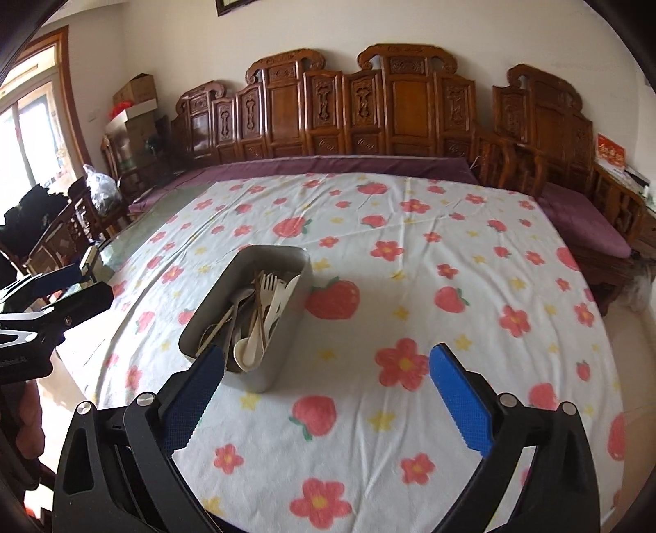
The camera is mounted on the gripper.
Please tell me whether the tablecloth near [410, 287] or the tin near [271, 369] is farther from the camera.
1: the tablecloth
2: the tin
1
Is the point at [167, 353] or is the point at [377, 86] the farther one from the camera?
1: the point at [377, 86]
2: the point at [167, 353]
1
In this picture, how far from the camera is the point at [280, 78]?
1: 178.0 cm
2: 283.3 cm
3: 111.8 cm
3
